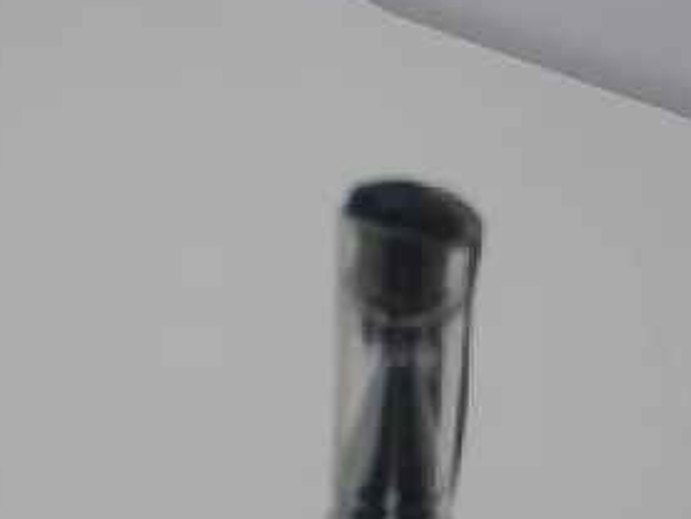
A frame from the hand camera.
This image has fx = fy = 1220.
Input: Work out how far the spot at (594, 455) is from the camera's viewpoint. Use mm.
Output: 497 millimeters
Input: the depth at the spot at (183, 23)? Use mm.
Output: 779 millimeters
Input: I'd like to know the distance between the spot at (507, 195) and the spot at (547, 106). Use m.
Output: 0.122 meters
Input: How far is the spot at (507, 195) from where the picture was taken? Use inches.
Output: 26.2 inches
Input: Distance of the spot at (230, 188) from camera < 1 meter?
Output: Yep
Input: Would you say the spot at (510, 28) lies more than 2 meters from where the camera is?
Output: Nope
